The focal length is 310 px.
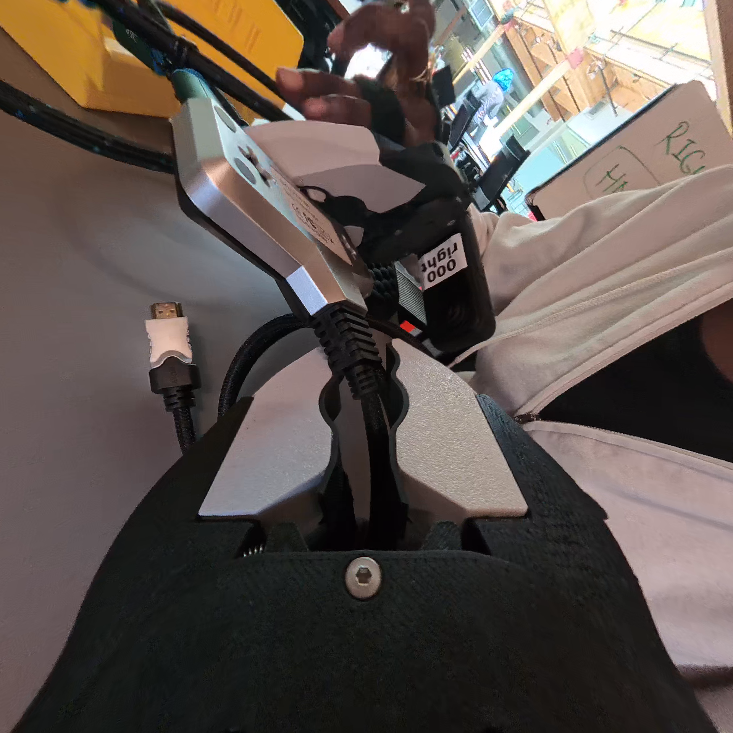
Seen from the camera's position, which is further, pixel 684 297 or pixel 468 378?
pixel 468 378

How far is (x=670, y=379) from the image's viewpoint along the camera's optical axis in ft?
0.70

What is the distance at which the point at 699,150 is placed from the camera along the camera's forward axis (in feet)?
1.75

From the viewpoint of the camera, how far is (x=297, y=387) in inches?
3.83

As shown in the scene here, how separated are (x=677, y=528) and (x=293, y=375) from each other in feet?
0.78

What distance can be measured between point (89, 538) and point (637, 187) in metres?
0.85

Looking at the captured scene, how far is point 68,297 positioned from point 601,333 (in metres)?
0.34

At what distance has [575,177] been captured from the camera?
1.910ft

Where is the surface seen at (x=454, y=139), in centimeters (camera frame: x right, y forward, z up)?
(84.9, 297.8, 219.4)

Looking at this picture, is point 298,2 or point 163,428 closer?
point 163,428

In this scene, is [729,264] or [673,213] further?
[673,213]

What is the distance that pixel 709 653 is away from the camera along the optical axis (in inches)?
6.51

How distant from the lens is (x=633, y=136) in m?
0.55

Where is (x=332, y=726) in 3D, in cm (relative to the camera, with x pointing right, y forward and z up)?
(-0.4, 3.6, -4.3)

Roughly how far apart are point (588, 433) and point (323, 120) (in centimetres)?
23.9

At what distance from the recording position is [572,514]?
2.44 inches

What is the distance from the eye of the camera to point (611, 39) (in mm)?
4391

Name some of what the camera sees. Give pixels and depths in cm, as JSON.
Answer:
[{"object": "grey table", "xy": [71, 317], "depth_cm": 14.9}, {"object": "loose hdmi plug", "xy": [168, 345], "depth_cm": 15.3}, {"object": "yellow box", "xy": [91, 59], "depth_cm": 18.8}, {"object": "silver switch", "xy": [254, 222], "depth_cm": 8.8}, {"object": "green plug", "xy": [190, 85], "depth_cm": 10.0}, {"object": "pale sleeve", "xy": [594, 277], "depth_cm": 29.2}]
